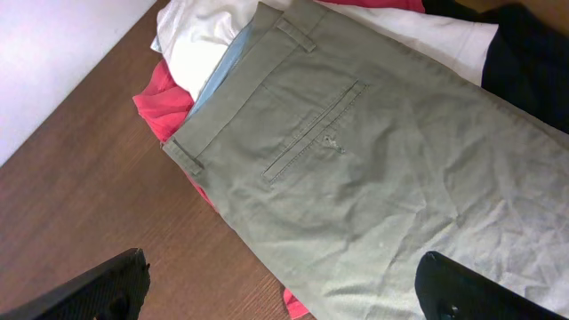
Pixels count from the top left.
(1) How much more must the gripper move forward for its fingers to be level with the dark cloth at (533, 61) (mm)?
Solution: 217 millimeters
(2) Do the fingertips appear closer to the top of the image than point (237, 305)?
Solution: yes
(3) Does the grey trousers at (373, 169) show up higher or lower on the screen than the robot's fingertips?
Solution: higher
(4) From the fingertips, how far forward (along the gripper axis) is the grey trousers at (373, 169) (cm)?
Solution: 16.6 centimeters
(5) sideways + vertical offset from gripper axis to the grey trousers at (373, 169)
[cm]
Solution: 8.3 centimeters to the right and 4.7 centimeters down
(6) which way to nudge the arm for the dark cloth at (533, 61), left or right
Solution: right
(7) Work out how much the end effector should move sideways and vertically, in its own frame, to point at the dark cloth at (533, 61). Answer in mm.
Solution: 240 millimeters to the right and 42 millimeters up
